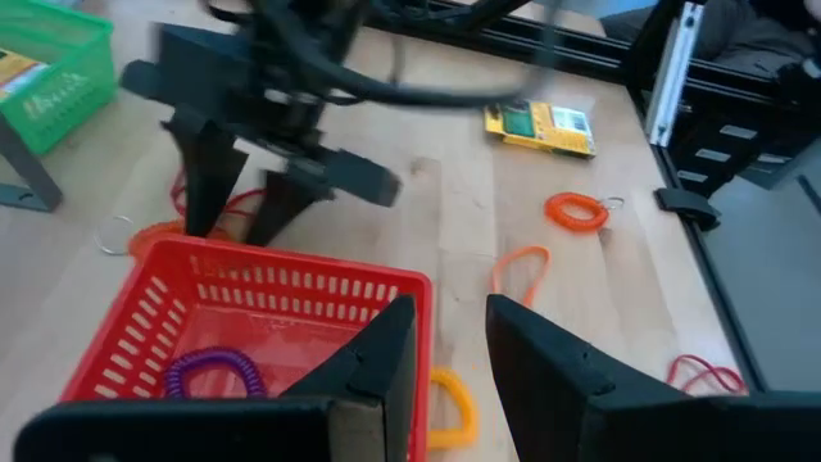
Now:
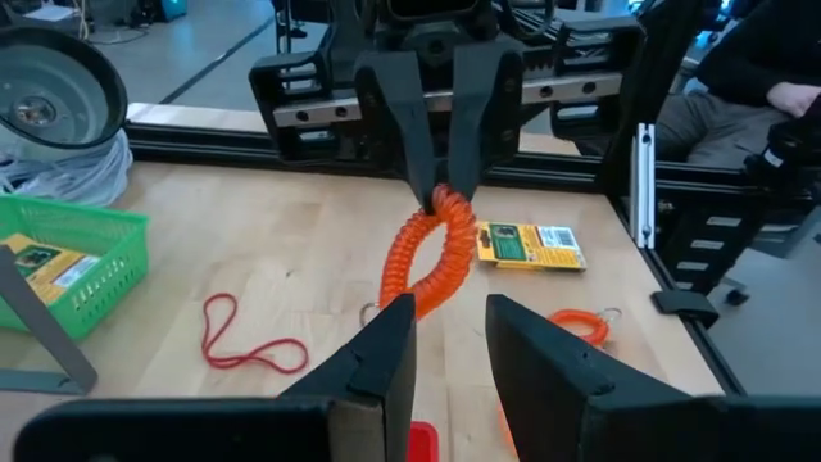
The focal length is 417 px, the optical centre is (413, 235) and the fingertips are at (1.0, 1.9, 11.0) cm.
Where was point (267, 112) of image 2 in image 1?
out of view
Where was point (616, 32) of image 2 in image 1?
out of view
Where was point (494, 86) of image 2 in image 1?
out of view
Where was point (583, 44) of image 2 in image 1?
out of view
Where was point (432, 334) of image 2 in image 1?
[430, 198]
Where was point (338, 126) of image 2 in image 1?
out of view
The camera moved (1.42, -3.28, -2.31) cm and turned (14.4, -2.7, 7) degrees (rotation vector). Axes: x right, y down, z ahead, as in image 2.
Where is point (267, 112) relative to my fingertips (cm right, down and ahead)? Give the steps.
In image 1: out of view, so can't triangulate
Estimated depth ≈ 20.6 cm
Right of the camera = (x - centre x) · depth / focal length = (267 - 413) · 20.6 / 417 = -7.2 cm
Down from the camera = (y - centre y) · depth / focal length = (112 - 235) · 20.6 / 417 = -6.1 cm
Offset = (right, down, depth) - fingertips = (-7.2, -6.1, 20.6) - (1.0, 1.9, 11.0) = (-8.2, -8.0, 9.6) cm
Between the fingers? no
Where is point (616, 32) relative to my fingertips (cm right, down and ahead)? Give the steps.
In image 1: out of view, so can't triangulate
Estimated depth ≈ 18.5 cm
Right of the camera = (x - centre x) · depth / focal length = (616 - 413) · 18.5 / 417 = 9.0 cm
Down from the camera = (y - centre y) · depth / focal length = (32 - 235) · 18.5 / 417 = -9.0 cm
Offset = (right, down, depth) - fingertips = (9.0, -9.0, 18.5) - (1.0, 1.9, 11.0) = (8.0, -10.9, 7.5) cm
Between the fingers? no
